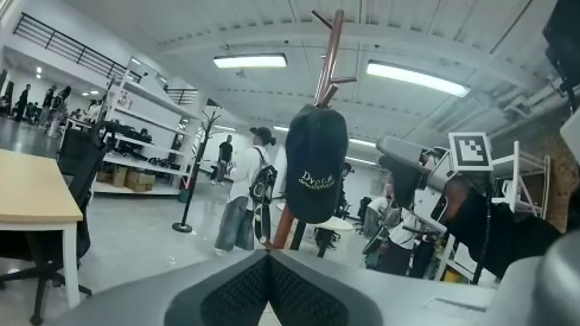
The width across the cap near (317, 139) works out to 11.6 centimeters.
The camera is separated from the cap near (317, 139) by 34.1 centimeters.
